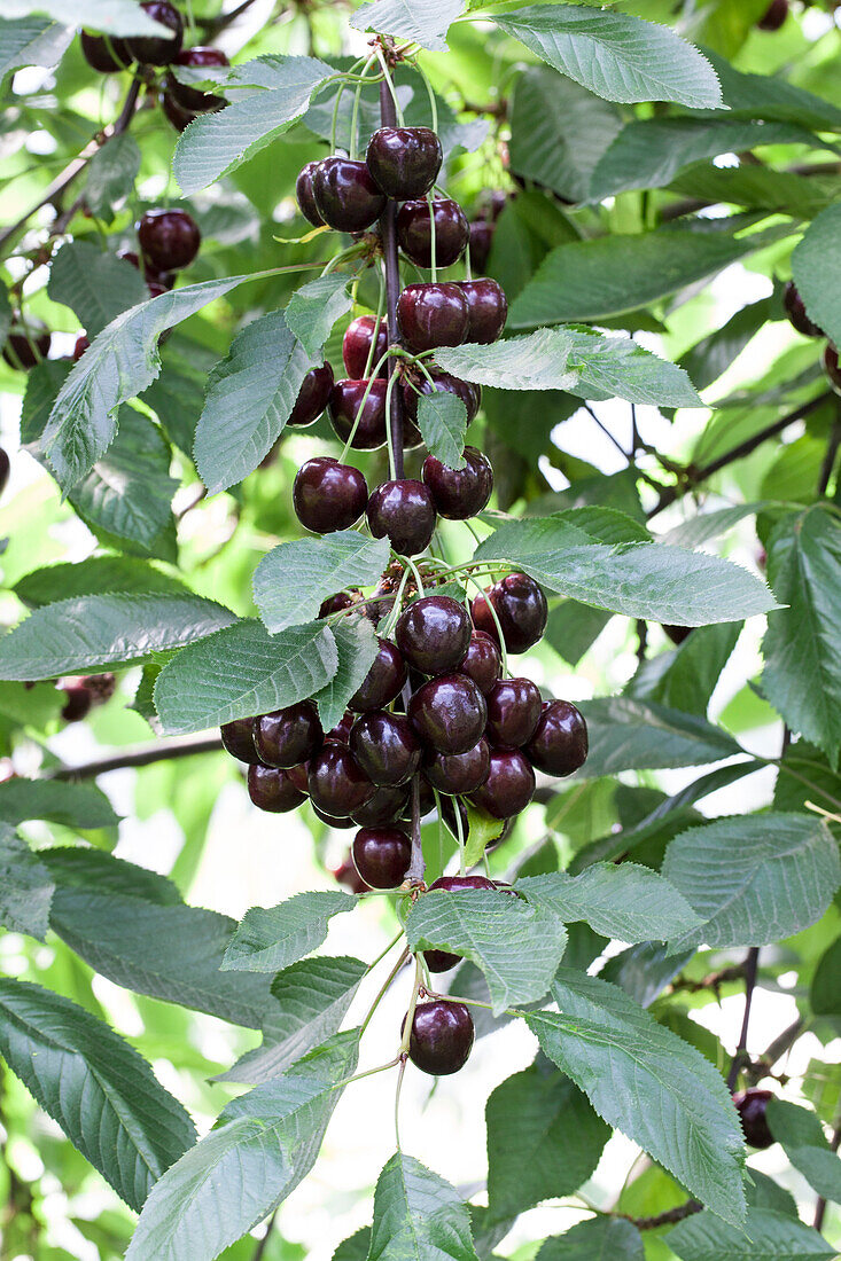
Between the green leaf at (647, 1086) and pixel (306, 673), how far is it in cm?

16.3cm.

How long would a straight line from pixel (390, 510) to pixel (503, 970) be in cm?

16.9cm.

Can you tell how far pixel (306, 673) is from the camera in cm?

55.3cm.

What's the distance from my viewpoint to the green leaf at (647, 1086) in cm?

56.5cm.

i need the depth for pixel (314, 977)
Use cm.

62.0cm.

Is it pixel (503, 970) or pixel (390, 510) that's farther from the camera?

Pixel (390, 510).

